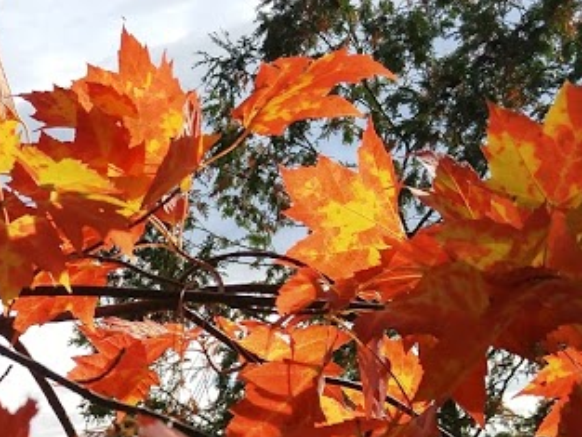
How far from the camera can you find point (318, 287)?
3.29 feet

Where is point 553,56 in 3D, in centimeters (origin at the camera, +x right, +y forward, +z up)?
(143, 647, 89)

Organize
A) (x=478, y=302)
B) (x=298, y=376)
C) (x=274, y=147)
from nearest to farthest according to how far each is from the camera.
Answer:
(x=478, y=302) → (x=298, y=376) → (x=274, y=147)

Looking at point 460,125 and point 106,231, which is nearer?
point 106,231

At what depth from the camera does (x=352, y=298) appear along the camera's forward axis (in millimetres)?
897

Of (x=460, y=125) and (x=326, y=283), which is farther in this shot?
(x=460, y=125)

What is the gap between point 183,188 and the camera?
1045 mm

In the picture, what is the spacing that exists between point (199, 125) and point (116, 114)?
4.2 inches

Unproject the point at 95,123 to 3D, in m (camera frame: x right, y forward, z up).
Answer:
(-0.17, 0.90, 0.08)

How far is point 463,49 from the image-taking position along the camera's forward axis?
20.7 feet

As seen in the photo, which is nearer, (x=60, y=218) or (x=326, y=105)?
(x=60, y=218)

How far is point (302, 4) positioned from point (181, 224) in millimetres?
4995

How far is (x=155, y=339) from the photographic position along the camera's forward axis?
49.8 inches

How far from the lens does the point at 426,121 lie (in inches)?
238

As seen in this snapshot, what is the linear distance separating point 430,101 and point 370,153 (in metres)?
5.08

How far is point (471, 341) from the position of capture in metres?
0.77

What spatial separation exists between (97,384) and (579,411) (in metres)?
0.78

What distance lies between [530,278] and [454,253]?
0.07 m

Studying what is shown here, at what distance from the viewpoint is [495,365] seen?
18.4 ft

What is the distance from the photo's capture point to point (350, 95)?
18.9 ft

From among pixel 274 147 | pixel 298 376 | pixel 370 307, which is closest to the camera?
pixel 370 307

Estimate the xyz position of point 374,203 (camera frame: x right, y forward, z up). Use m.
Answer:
(0.07, 1.03, 0.01)

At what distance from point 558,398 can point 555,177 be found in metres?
0.61
